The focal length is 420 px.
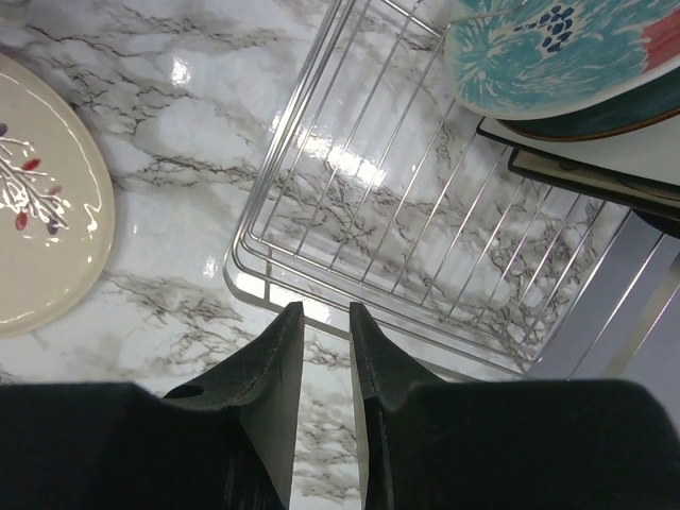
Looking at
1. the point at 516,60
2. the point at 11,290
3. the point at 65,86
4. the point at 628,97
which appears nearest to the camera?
the point at 628,97

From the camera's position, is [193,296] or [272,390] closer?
[272,390]

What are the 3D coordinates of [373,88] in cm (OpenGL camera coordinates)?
(2.3, 12.7, -31.4)

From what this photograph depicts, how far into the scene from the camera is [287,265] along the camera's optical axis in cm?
35.4

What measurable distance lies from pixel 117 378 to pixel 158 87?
0.239m

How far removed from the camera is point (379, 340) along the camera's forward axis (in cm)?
10.4

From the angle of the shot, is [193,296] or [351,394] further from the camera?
[351,394]

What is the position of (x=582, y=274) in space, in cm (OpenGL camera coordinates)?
(24.3, -1.8, -42.0)

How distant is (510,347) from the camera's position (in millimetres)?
429

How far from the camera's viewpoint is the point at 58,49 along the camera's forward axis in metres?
0.277

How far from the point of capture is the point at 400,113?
0.337 metres

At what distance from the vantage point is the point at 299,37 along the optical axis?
0.305m

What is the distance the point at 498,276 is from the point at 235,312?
0.813 feet

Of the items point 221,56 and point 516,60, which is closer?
point 516,60

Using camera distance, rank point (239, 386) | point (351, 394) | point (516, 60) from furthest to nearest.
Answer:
point (351, 394), point (516, 60), point (239, 386)

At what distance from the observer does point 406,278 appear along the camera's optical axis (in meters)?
0.381

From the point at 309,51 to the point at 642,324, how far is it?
1.279 feet

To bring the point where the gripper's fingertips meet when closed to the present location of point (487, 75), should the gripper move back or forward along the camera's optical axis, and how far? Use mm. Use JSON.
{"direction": "forward", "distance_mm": 112}

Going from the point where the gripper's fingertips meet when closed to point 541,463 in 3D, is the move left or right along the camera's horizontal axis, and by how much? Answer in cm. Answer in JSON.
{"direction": "right", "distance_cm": 2.1}

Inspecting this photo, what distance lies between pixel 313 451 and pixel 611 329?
324 millimetres

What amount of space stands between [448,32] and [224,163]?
0.626 ft

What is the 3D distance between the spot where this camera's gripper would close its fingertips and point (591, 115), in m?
0.168

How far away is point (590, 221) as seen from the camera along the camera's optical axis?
404 millimetres

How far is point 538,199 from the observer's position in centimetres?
38.6

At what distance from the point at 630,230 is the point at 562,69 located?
0.268 meters

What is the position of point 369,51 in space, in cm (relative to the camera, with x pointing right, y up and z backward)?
(2.0, 15.8, -31.9)

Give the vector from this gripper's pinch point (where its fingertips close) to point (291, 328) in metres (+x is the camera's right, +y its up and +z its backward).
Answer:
(-0.009, -0.001, 0.029)
